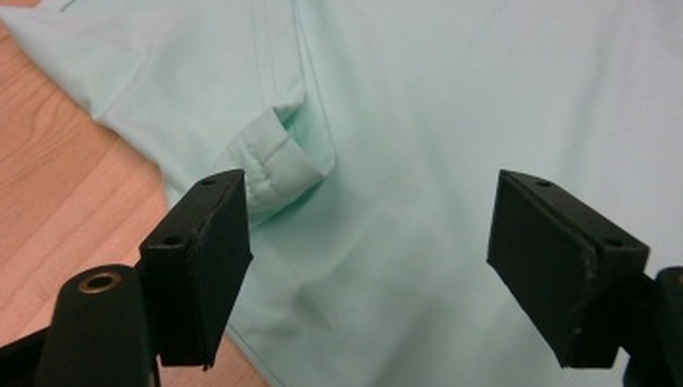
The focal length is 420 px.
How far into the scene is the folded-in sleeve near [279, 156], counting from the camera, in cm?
12.0 centimeters.
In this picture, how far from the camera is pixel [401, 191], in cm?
Pixel [401, 191] sits about 14.6 centimeters away.
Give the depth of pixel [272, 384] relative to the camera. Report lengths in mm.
119 millimeters from the camera.
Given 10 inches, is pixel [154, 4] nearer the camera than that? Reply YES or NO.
YES
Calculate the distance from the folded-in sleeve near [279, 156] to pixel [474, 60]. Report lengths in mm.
About 100 millimeters.
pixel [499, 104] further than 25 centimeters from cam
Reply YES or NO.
NO
